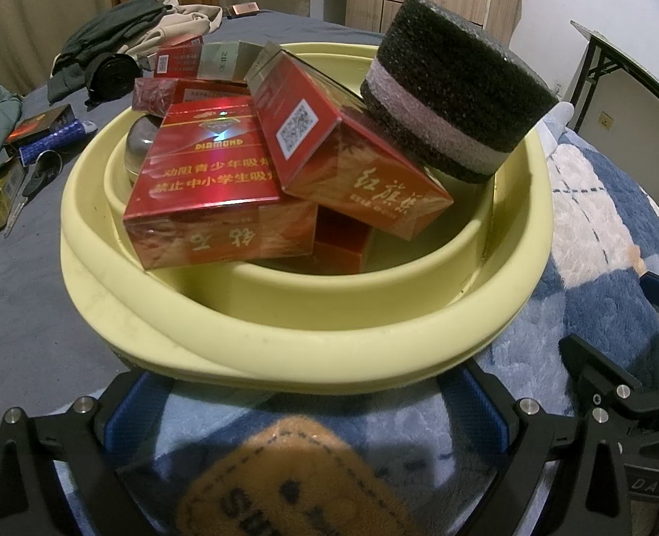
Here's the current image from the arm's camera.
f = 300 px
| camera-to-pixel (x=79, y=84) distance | 24.6 centimeters |
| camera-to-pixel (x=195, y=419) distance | 8.3 centimeters |
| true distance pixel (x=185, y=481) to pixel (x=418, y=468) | 7.8 centimeters |
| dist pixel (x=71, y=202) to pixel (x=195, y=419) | 9.5 centimeters |
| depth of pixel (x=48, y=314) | 9.7 centimeters |
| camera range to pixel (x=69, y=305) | 10.2 centimeters |
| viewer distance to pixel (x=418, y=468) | 8.3 centimeters |
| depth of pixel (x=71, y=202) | 8.5 centimeters |
